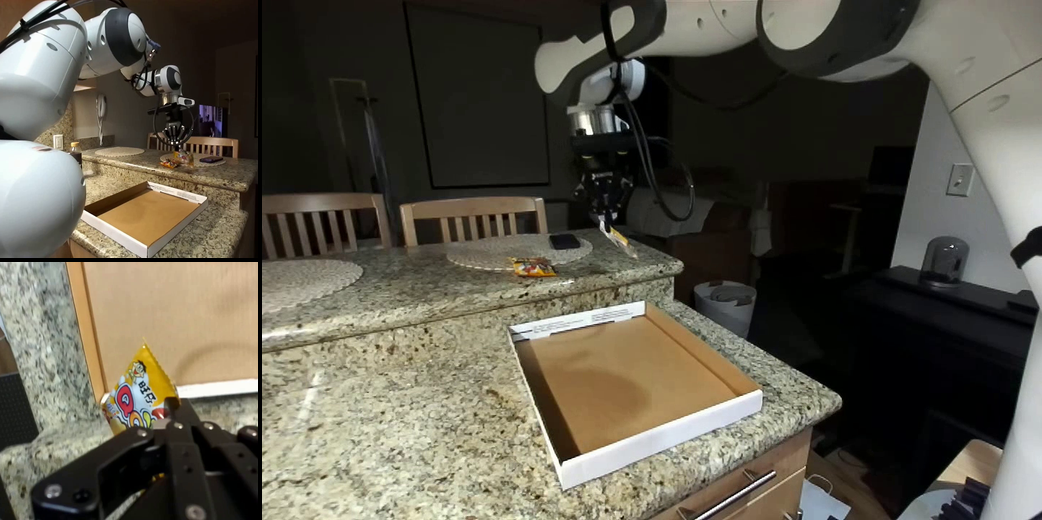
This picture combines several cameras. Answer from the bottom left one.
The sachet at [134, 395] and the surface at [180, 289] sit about 24 centimeters from each other.
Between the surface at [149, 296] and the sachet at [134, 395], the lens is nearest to the sachet at [134, 395].
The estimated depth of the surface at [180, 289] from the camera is 36 centimeters.
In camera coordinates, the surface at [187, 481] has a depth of 8 centimeters.
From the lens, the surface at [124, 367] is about 40 centimeters away.
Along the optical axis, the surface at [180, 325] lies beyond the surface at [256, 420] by 8 centimeters.
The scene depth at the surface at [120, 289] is 37 centimeters.
